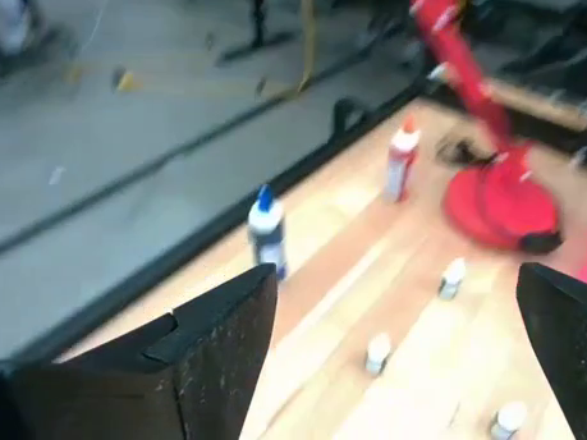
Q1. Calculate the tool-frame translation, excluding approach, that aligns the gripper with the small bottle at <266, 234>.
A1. Left by 93 millimetres, down by 100 millimetres.

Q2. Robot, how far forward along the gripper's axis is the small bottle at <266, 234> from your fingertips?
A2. Approx. 272 millimetres.

